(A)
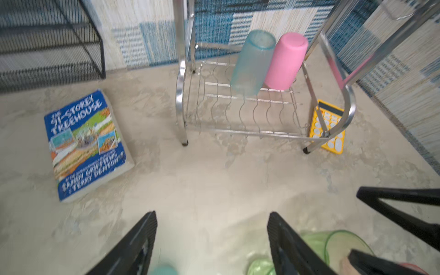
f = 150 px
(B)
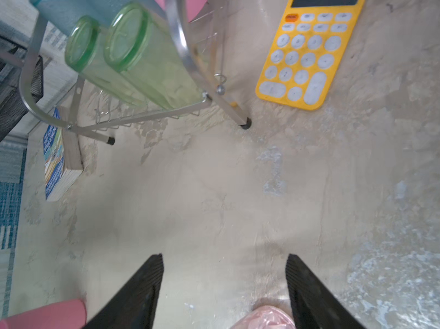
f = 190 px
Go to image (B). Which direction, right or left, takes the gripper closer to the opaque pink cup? left
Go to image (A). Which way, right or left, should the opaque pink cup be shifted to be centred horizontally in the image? left
